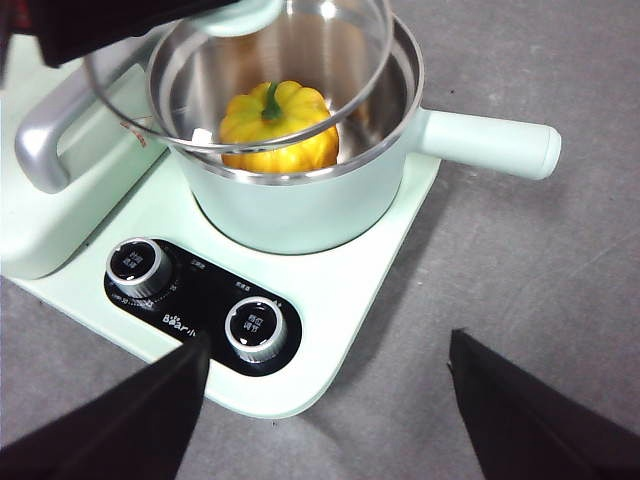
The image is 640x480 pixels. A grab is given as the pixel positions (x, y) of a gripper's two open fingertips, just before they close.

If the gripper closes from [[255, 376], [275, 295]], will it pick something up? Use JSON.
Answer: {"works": true}

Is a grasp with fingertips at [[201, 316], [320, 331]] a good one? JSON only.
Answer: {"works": true}

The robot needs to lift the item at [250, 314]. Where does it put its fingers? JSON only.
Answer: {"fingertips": [[255, 374], [265, 295]]}

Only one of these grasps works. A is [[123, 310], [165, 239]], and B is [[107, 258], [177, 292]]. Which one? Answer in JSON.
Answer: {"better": "B", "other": "blocked"}

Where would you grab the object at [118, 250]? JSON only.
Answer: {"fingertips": [[119, 231], [182, 309]]}

